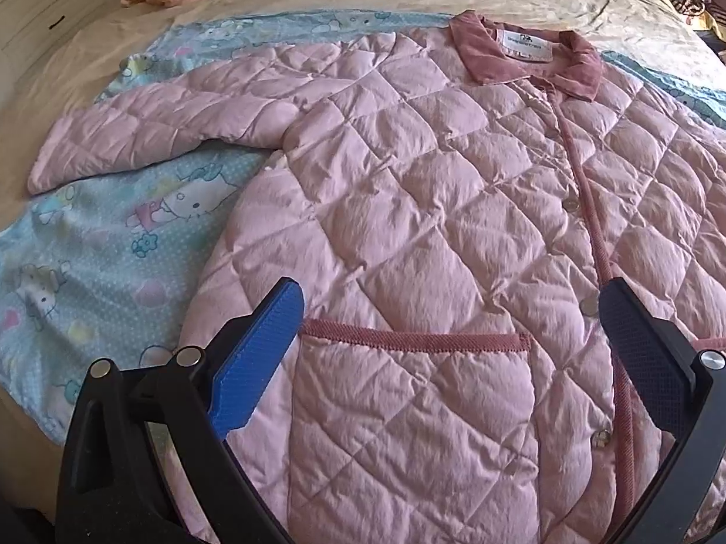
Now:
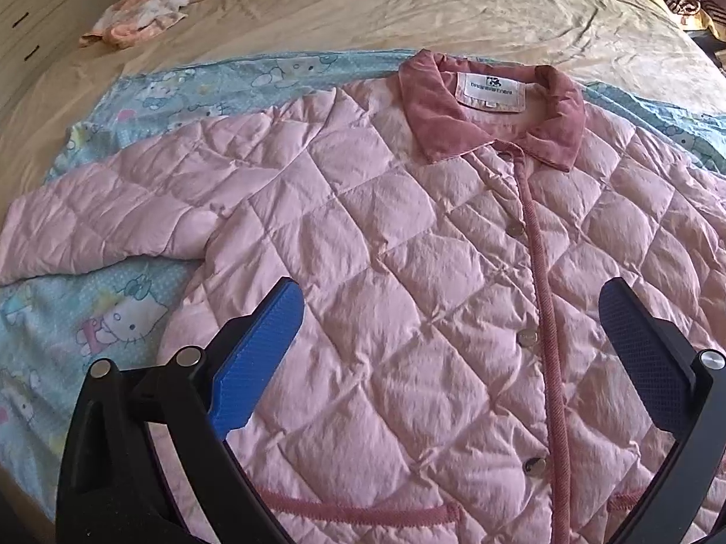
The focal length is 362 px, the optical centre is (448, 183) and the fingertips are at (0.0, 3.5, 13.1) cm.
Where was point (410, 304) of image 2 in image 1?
[475, 172]
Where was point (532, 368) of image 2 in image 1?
[577, 224]
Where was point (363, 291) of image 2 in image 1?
[436, 158]
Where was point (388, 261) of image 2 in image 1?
[454, 144]
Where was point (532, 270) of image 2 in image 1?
[568, 160]
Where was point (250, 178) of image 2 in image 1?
[328, 85]
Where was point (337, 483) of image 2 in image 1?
[416, 308]
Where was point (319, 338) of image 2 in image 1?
[399, 191]
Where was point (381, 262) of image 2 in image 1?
[448, 144]
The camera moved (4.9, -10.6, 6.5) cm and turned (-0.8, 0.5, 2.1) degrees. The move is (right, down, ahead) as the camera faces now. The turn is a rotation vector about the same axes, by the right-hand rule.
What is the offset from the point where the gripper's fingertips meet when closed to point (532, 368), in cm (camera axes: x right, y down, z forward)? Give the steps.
In image 1: (577, 224)
Lens distortion: too large to triangulate
Depth ≈ 23.0 cm
Right of the camera ≈ 6.0 cm
Down from the camera ≈ 13.2 cm
Offset = (right, down, depth) - fingertips = (6.0, 13.2, 23.0) - (0.0, 3.5, 13.1) = (6.0, 9.7, 9.9) cm
If I closed now, would that point be between the fingertips? no
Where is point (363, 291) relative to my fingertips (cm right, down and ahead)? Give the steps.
In image 1: (436, 158)
Lens distortion: small
Corrected for the turn = (436, 158) rotated by (0.8, -0.5, -2.1) degrees = (432, 153)
Disparity in y = 153 - 291 = -138 px
Pixels from centre = 153 - 183 = -30 px
Depth = (focal length * move down - pixels from centre * move ahead) / disparity = (362 * (-10.6) - (-30) * 6.5) / (-138) = (-3837.2 - (-195)) / (-138) = -3642.2 / (-138) = 26.4 cm
Right of the camera ≈ -6.5 cm
Down from the camera ≈ 8.3 cm
Offset = (right, down, depth) - fingertips = (-6.5, 8.3, 26.4) - (0.0, 3.5, 13.1) = (-6.5, 4.8, 13.3) cm
If I closed now, would that point be between the fingertips? no
